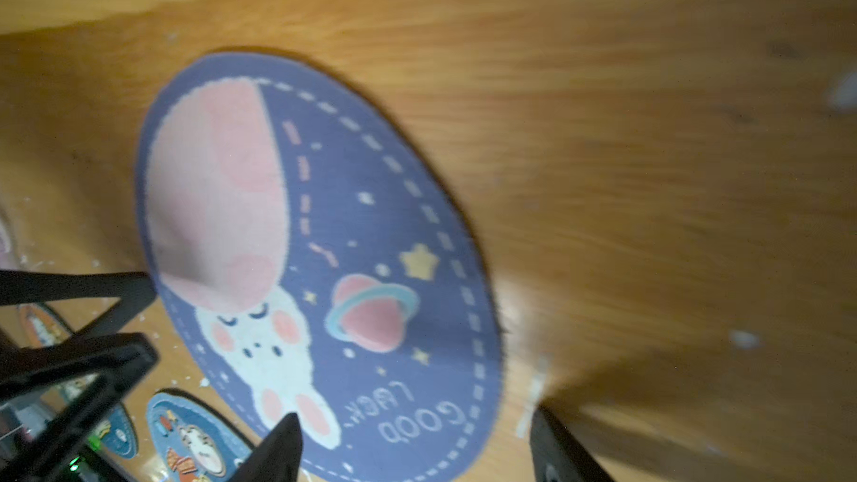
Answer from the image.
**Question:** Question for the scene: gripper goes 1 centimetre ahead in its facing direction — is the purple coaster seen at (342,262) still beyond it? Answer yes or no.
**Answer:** Yes

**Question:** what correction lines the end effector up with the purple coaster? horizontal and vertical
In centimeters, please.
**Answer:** 2.1 to the left, then 3.7 up

